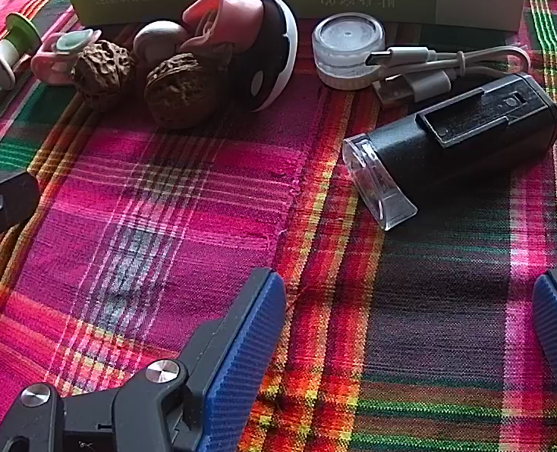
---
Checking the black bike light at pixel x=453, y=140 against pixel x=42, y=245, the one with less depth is the black bike light at pixel x=453, y=140.
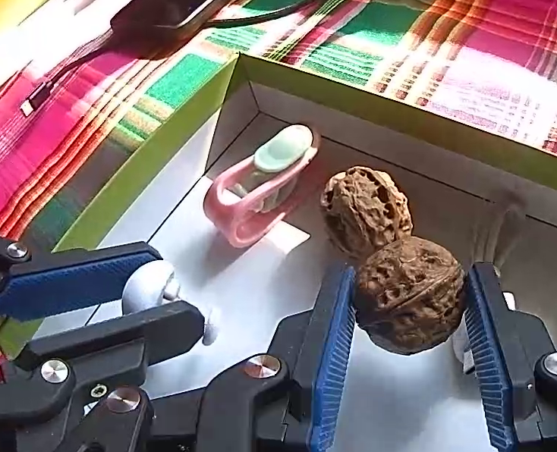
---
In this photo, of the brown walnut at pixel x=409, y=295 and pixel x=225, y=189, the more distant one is pixel x=225, y=189.
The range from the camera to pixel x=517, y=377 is 3 inches.
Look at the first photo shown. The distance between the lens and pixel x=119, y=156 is 7 inches.
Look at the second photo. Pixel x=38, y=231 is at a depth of 8 inches.
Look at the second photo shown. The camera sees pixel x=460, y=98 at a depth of 7 inches.
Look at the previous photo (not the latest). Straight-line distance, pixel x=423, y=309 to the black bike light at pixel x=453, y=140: 2 inches.
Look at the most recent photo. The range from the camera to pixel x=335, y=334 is 4 inches.
